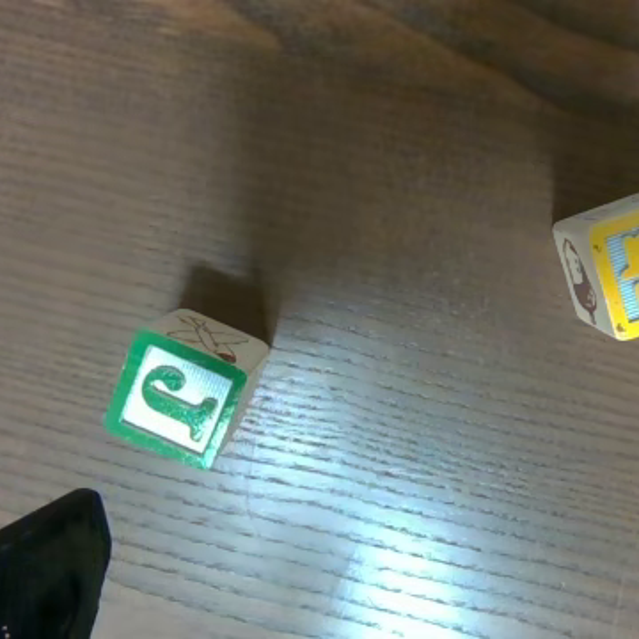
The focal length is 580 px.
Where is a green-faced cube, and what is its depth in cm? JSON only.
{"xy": [192, 366], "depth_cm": 14.4}
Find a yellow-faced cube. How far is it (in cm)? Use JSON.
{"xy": [638, 245], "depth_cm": 13.8}
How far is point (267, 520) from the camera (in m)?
0.184
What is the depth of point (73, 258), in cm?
17.0
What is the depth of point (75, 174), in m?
0.165
